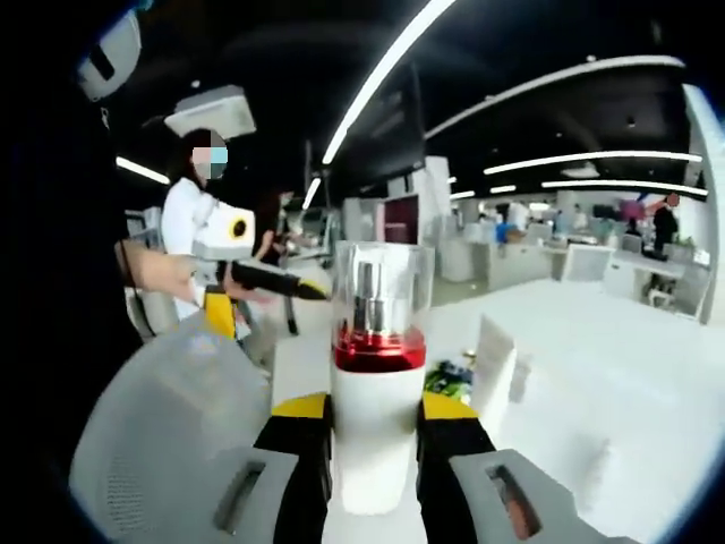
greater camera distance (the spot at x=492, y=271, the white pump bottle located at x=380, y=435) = spot at x=492, y=271
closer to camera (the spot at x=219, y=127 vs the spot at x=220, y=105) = spot at x=220, y=105
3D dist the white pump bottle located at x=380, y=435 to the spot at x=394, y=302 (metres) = 0.05
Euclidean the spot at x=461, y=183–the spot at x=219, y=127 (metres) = 4.55
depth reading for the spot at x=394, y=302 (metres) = 0.09
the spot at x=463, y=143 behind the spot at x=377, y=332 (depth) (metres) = 3.65
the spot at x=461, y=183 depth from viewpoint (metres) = 4.59
